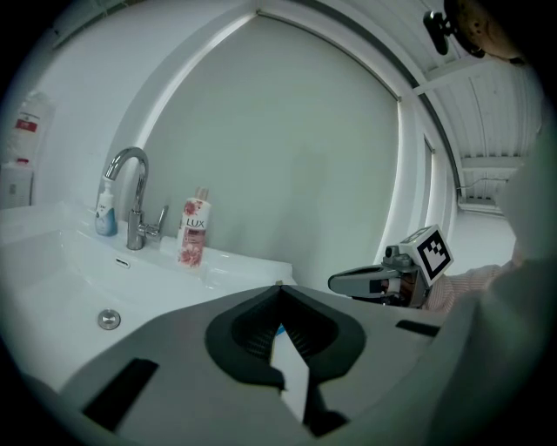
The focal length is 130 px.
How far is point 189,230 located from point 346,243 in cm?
76.4

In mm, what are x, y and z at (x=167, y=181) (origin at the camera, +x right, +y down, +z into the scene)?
(-448, -169, 424)

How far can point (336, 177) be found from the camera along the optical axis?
0.640 m

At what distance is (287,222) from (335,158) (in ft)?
1.420

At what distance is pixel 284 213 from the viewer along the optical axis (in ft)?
1.911

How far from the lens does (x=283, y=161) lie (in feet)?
1.802

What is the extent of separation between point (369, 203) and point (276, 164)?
2.093 ft

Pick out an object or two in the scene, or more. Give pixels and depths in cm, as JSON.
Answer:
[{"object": "pink bottle", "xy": [194, 230], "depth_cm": 29.4}]

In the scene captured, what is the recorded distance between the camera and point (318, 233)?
0.650 metres

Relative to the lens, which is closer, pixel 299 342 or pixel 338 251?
pixel 299 342

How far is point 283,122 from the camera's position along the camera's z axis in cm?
52.2

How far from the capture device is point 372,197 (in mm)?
746

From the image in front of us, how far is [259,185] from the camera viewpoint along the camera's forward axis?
0.535 meters

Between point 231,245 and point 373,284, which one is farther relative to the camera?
point 231,245

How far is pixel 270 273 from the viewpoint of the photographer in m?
0.447

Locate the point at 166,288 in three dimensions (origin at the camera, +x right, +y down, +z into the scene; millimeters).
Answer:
(-288, 168, 256)

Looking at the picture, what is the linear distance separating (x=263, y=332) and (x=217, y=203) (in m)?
0.506

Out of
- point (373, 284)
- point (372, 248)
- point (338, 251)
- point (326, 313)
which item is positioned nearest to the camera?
point (326, 313)
